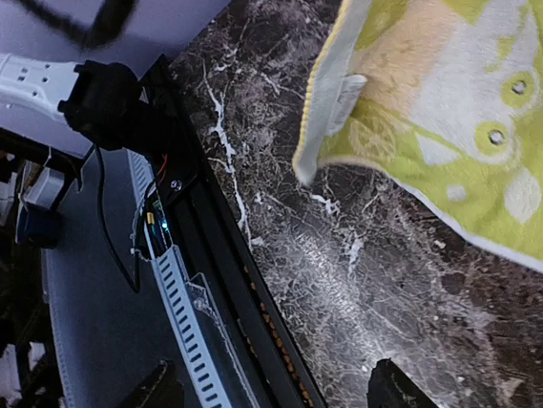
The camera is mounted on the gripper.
> How far back from the lens is pixel column 325, row 166, in centimeters?
27.7 centimeters
> Which sits further from the lens, pixel column 161, row 154 or pixel column 531, row 388?
Pixel column 161, row 154
> Pixel column 110, row 388 and pixel column 377, row 187: which one is nearer to the camera?
Pixel column 377, row 187
